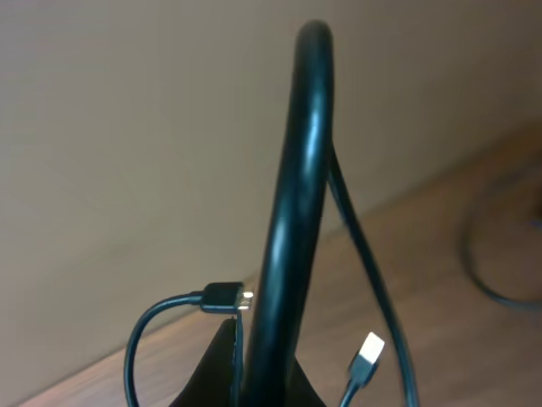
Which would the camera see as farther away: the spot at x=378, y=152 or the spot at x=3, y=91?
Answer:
That's the spot at x=378, y=152.
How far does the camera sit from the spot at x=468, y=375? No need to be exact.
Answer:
Around 39 centimetres.
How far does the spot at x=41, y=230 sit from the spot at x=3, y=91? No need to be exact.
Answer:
Just about 15 centimetres.
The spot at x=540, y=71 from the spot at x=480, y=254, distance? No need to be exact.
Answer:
25 centimetres or so.
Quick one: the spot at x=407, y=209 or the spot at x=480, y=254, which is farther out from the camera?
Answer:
It's the spot at x=407, y=209.
